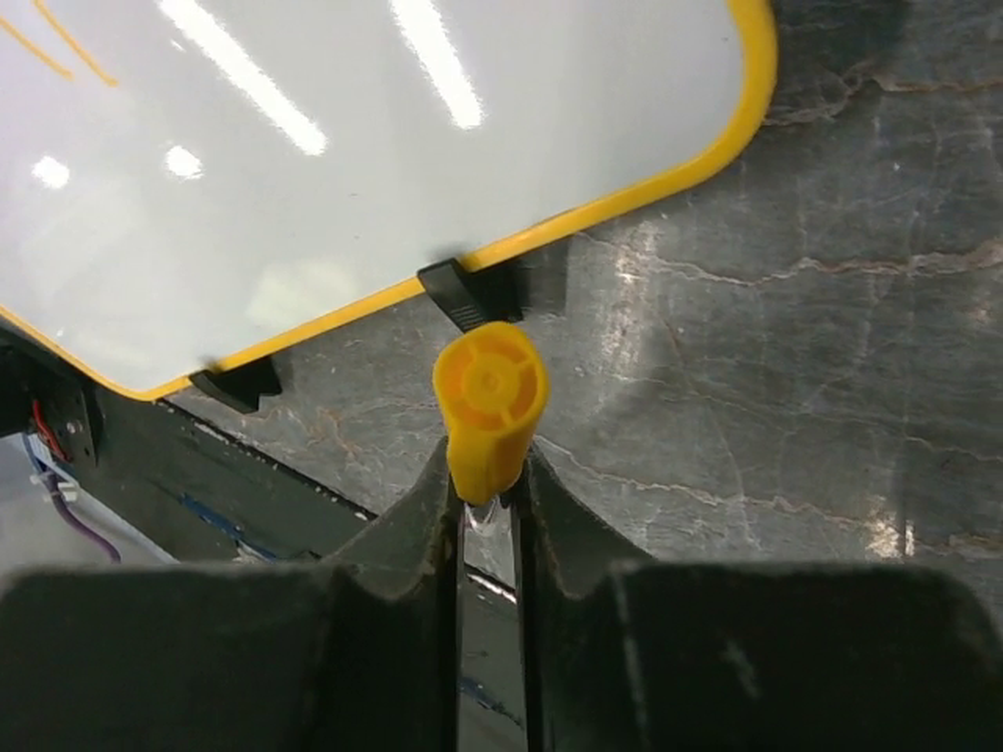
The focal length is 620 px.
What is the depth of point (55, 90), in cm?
17.3
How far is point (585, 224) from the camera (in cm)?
15.3
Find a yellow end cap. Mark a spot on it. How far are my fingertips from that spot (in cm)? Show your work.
Where the fingertips would meet: pixel (489, 452), depth ≈ 14.9 cm
Yellow end cap: pixel (489, 376), depth ≈ 6.8 cm
Ahead = object depth - fingertip depth = 6.8 - 14.9 = -8.1 cm
Right of the fingertips ≈ 0.1 cm
Down from the fingertips ≈ -1.8 cm
Straight-line distance = sqrt(ahead^2 + right^2 + down^2) = sqrt((-8.1)^2 + 0.1^2 + (-1.8)^2) = 8.3 cm
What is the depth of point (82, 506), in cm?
48.1
